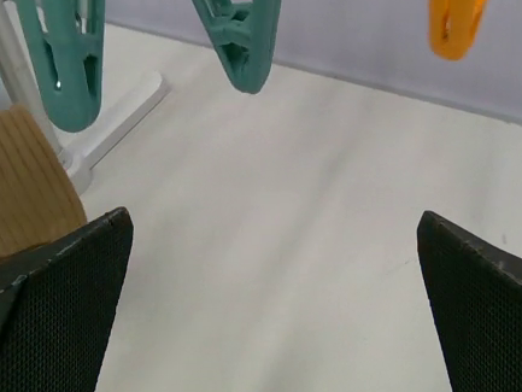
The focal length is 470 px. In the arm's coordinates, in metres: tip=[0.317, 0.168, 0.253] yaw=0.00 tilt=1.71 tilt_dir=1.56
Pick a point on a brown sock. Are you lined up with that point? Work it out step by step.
Brown sock: at (16, 203)
Going straight down, the gripper lands: below the picture
Gap right in the picture ≈ -0.153 m
Gap up in the picture ≈ 0.089 m
Picture right, in the arm's axes = (cos(yaw), sin(yaw)) = (cos(0.00), sin(0.00)) = (1.000, 0.000)
Picture up, in the arm's axes = (-sin(yaw), cos(yaw)) = (0.000, 1.000)
Move = gap right × picture right + gap up × picture up = -0.153 × (1.000, 0.000) + 0.089 × (0.000, 1.000) = (-0.153, 0.089) m
Target = tip + move = (0.317, 0.168) + (-0.153, 0.089) = (0.164, 0.257) m
Length of the move = √((-0.153)² + 0.089²) = 0.177 m
Lined up (within 0.02 m)? 0.177 ≥ 0.02, so no
